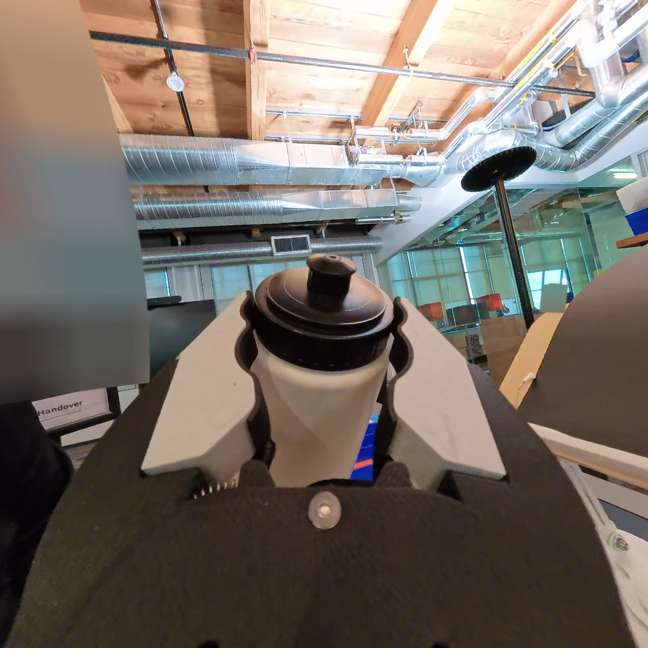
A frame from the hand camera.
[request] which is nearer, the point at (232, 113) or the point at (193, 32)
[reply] point at (193, 32)
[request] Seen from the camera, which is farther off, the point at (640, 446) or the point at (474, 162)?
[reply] point at (474, 162)
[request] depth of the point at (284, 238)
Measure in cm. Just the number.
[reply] 481
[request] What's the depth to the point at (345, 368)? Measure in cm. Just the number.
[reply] 11
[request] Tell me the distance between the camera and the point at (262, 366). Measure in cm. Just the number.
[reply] 12
